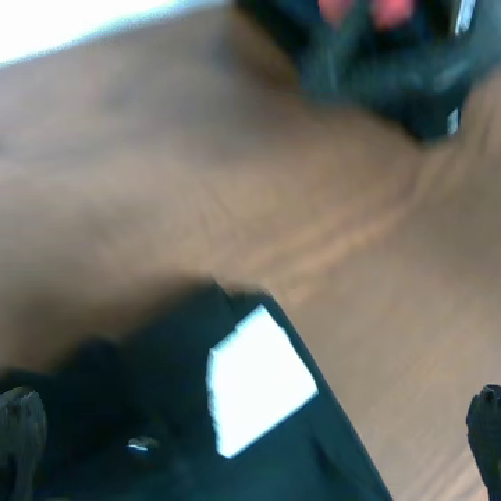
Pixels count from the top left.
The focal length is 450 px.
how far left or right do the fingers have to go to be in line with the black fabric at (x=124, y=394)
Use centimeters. 6.5 centimeters to the left
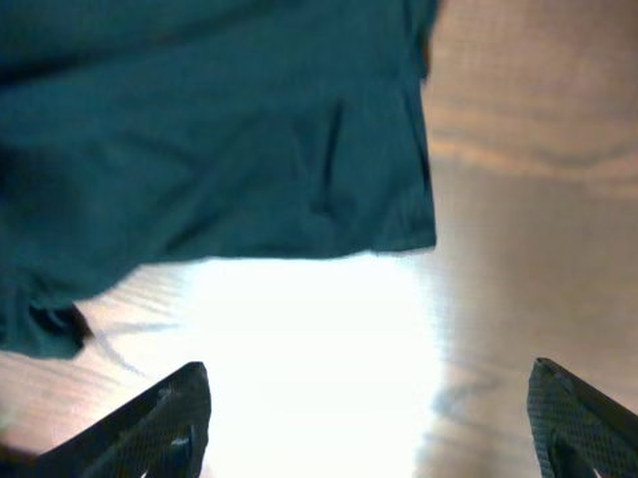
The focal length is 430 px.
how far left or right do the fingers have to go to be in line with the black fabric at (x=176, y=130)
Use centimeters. 16.1 centimeters to the left
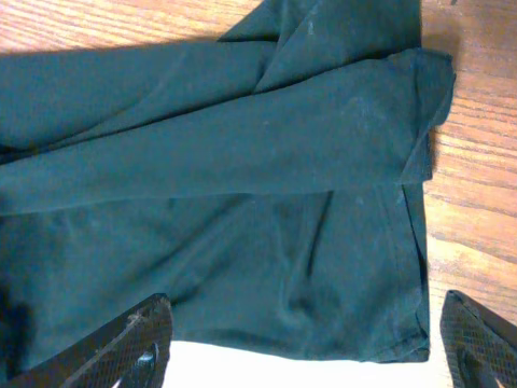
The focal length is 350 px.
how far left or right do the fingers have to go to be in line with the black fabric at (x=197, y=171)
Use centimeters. 8.2 centimeters to the left
